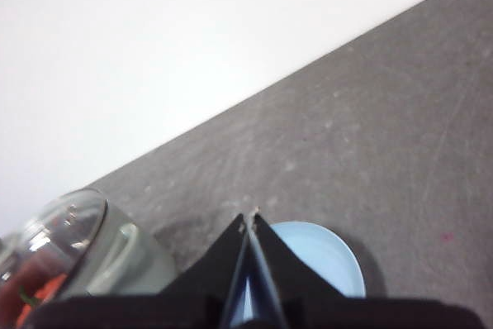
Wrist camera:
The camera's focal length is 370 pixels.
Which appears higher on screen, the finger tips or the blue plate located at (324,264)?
the finger tips
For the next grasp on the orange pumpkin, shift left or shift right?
left
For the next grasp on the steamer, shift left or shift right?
left
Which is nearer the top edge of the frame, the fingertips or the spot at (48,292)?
the fingertips
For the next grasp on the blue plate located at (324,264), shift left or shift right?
right
